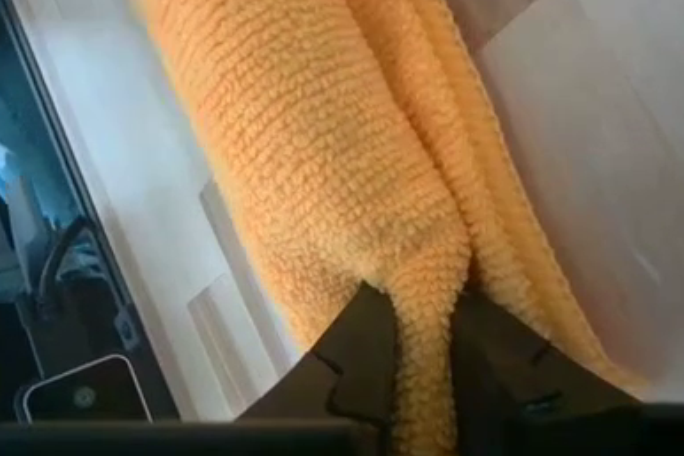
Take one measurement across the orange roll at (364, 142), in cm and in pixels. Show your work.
Physical size: about 5.2 cm
Opposite edges: (229, 208), (482, 85)
Size in the image = sqrt((482 - 229)^2 + (208 - 85)^2) = 281 px
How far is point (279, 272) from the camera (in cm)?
10.6
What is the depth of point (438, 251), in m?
0.094
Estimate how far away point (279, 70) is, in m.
0.100
